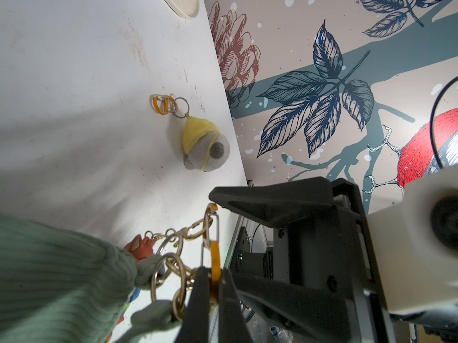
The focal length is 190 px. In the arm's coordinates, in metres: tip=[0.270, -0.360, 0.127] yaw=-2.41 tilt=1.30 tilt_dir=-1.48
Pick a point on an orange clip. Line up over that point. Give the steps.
Orange clip: at (214, 255)
Going straight down, the gripper lands at: (71, 271)
Gap right in the picture ≈ 0.005 m
Gap up in the picture ≈ 0.009 m
Picture right, in the arm's axes = (cos(yaw), sin(yaw)) = (cos(-2.41), sin(-2.41)) = (-0.744, -0.668)
Picture up, in the arm's axes = (-sin(yaw), cos(yaw)) = (0.668, -0.744)
Move = gap right × picture right + gap up × picture up = 0.005 × (-0.744, -0.668) + 0.009 × (0.668, -0.744) = (0.002, -0.010) m
Target = tip + move = (0.270, -0.360) + (0.002, -0.010) = (0.272, -0.370) m
Length of the move = √(0.002² + (-0.010)²) = 0.010 m
Lined up before the move (within 0.02 m)? 0.010 < 0.02, so yes
